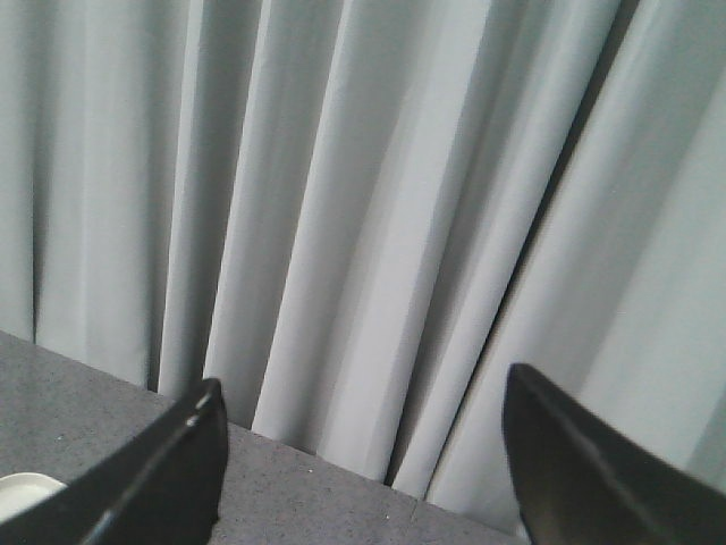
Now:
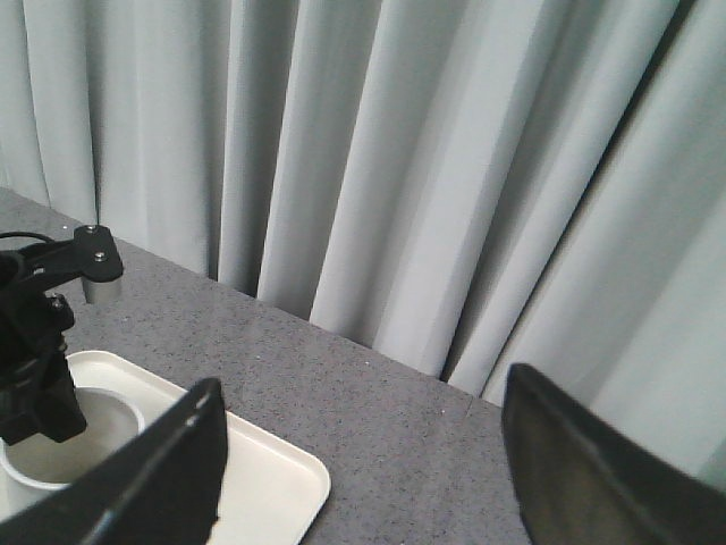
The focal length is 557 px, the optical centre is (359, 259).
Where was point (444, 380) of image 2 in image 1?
[388, 484]
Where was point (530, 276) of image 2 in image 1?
[462, 375]
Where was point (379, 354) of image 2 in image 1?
[323, 461]
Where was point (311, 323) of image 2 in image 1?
[253, 431]
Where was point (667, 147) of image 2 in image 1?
[569, 256]
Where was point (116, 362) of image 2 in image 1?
[46, 484]
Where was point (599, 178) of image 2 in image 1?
[515, 284]
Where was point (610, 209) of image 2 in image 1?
[527, 311]
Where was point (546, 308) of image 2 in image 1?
[479, 405]
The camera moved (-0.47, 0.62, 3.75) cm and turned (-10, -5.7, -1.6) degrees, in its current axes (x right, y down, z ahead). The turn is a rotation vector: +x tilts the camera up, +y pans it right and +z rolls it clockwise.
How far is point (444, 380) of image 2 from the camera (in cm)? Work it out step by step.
In image 1: (388, 484)
Lens distortion: small
With the camera's turn undone = (388, 484) rotated by (10, 5.7, 1.6) degrees = (436, 380)
Shift in x = 436 - 444 = -8 px, too small to triangulate
Estimated depth ≈ 71.6 cm
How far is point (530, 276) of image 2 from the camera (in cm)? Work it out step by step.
In image 1: (462, 375)
Lens distortion: small
With the camera's turn undone = (462, 375) rotated by (10, 5.7, 1.6) degrees = (516, 281)
Shift in x = 516 - 530 = -14 px
Pixels from centre = 516 - 359 = 157 px
Depth = (focal length * move right - pixels from centre * move ahead) / shift = (557 * (-0.47) - 157 * 3.75) / (-14) = (-261.79 - 588.75) / (-14) = -850.54 / (-14) = 60.8 cm
